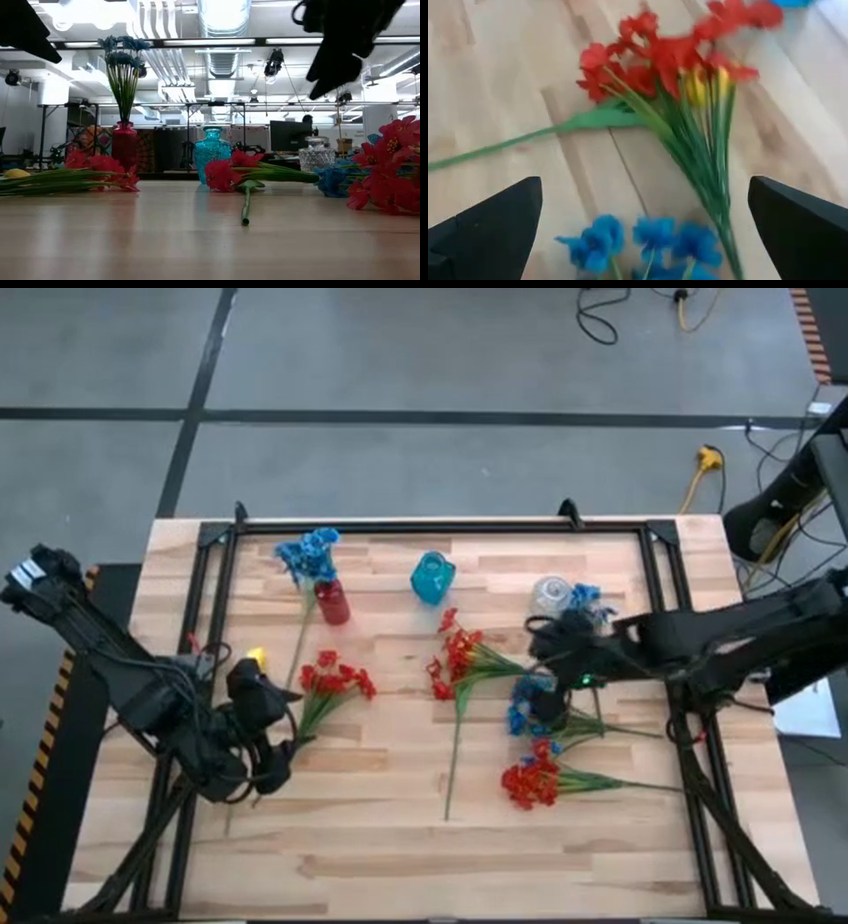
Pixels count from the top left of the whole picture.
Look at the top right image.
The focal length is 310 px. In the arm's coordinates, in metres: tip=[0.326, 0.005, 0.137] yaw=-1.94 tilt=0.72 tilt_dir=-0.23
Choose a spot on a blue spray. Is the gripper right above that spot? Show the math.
Blue spray: at (652, 232)
Going straight down, the gripper lands at: (660, 223)
Error right in the image ~ -0.005 m
Error up in the image ~ -0.005 m
Image right, in the arm's axes = (cos(yaw), sin(yaw)) = (cos(-1.94), sin(-1.94)) = (-0.361, -0.933)
Image up, in the arm's axes = (-sin(yaw), cos(yaw)) = (0.933, -0.361)
Move = error right * image right + error up * image up = -0.005 * (-0.361, -0.933) + (-0.005) * (0.933, -0.361) = (-0.003, 0.006) m
Goal = tip + move = (0.326, 0.005) + (-0.003, 0.006) = (0.323, 0.011) m
Distance to move = sqrt((-0.003)**2 + 0.006**2) = 0.007 m
Lined up (within 0.02 m)? 0.007 < 0.02, so yes
